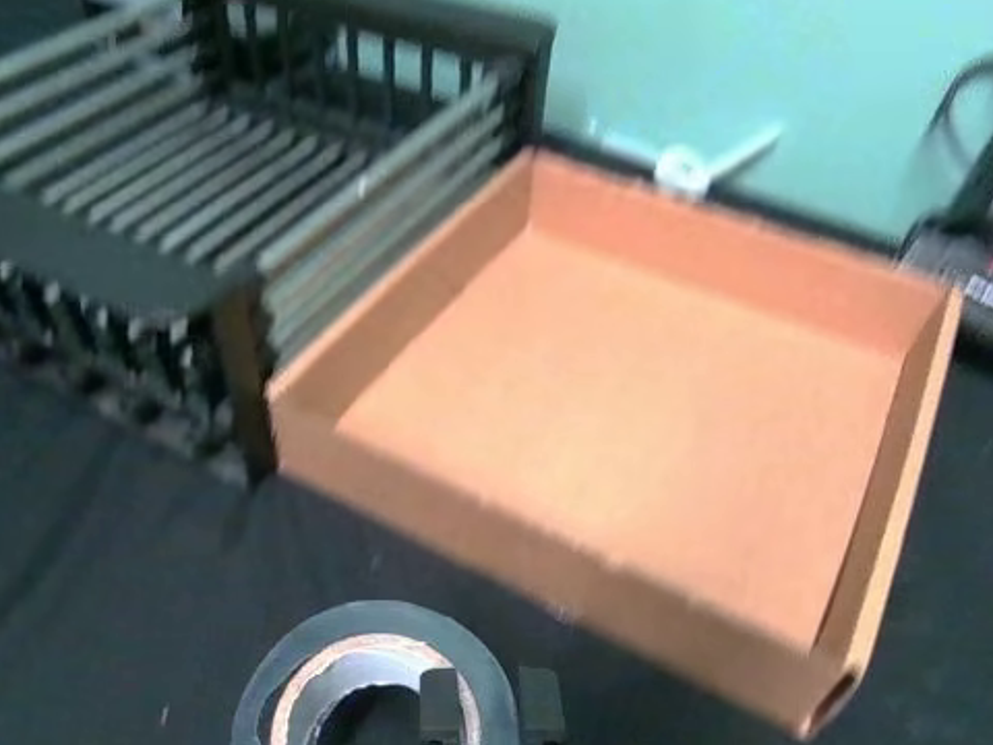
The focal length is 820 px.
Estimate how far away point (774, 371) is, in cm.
34.9
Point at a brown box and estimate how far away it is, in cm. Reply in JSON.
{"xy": [650, 408], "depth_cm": 33.0}
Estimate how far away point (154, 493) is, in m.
0.293
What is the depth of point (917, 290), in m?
0.336
